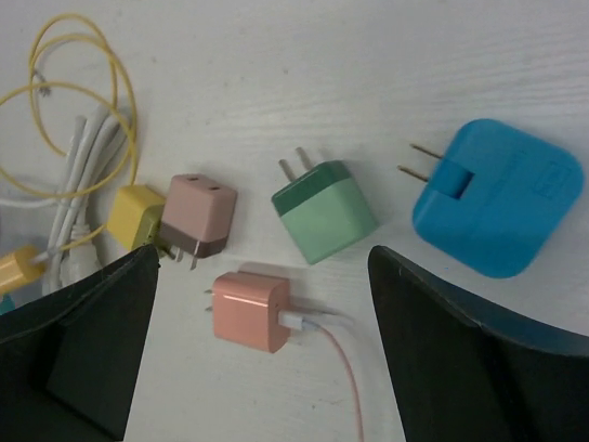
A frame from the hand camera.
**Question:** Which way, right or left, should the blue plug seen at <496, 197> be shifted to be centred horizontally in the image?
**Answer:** left

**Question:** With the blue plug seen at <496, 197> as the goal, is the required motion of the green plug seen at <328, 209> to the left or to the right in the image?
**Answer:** right

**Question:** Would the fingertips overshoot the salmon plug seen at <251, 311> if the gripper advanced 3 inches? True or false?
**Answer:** True.

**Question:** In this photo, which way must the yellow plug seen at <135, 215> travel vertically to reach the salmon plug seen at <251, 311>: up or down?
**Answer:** down

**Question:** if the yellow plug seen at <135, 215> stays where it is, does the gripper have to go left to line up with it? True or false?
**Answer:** True.

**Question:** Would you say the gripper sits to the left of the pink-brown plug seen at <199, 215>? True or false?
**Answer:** False.

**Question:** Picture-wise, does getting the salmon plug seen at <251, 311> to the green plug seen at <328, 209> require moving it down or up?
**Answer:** up

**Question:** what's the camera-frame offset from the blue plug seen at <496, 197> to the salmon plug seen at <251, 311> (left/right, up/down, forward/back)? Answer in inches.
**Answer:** 4.4 left, 2.6 down and 2.5 forward

